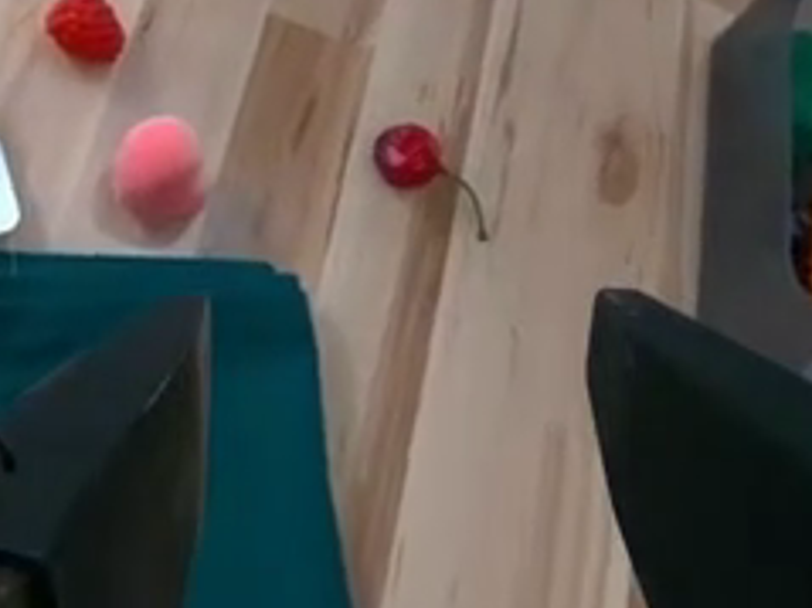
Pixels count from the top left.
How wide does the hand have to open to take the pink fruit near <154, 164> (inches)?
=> 1.2 in
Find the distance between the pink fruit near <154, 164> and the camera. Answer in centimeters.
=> I'd say 34.8 cm.
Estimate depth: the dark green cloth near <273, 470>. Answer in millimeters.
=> The dark green cloth near <273, 470> sits about 341 mm away.
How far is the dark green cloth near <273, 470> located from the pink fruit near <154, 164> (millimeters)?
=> The distance is about 102 mm.
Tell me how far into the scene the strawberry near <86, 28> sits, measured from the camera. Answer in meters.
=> Estimated at 0.368 m.
